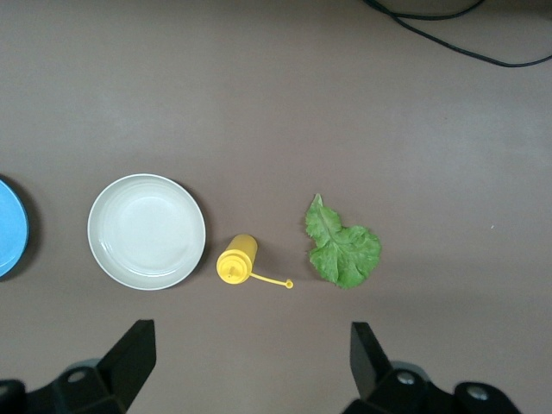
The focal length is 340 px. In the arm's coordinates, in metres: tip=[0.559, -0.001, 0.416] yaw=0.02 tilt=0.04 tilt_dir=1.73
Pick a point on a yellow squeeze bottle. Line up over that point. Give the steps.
Yellow squeeze bottle: pixel (235, 263)
Where the gripper would land: (271, 225)
Error right in the picture ≈ -0.044 m
Error up in the picture ≈ -0.030 m
Picture right, in the arm's axes = (cos(yaw), sin(yaw)) = (cos(0.02), sin(0.02)) = (1.000, 0.020)
Picture up, in the arm's axes = (-sin(yaw), cos(yaw)) = (-0.020, 1.000)
Move = error right × picture right + error up × picture up = -0.044 × (1.000, 0.020) + (-0.030) × (-0.020, 1.000) = (-0.043, -0.031) m
Goal = tip + move = (0.559, -0.001) + (-0.043, -0.031) = (0.516, -0.032) m
Length of the move = √((-0.043)² + (-0.031)²) = 0.053 m
Lined up already (within 0.02 m)? 0.053 ≥ 0.02, so no
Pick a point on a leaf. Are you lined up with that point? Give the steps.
Leaf: pixel (343, 256)
Where the gripper would land: (271, 225)
Error right in the picture ≈ 0.124 m
Error up in the picture ≈ -0.052 m
Picture right, in the arm's axes = (cos(yaw), sin(yaw)) = (cos(0.02), sin(0.02)) = (1.000, 0.020)
Picture up, in the arm's axes = (-sin(yaw), cos(yaw)) = (-0.020, 1.000)
Move = error right × picture right + error up × picture up = 0.124 × (1.000, 0.020) + (-0.052) × (-0.020, 1.000) = (0.125, -0.050) m
Goal = tip + move = (0.559, -0.001) + (0.125, -0.050) = (0.684, -0.051) m
Length of the move = √(0.125² + (-0.050)²) = 0.135 m
Lined up (within 0.02 m)? 0.135 ≥ 0.02, so no
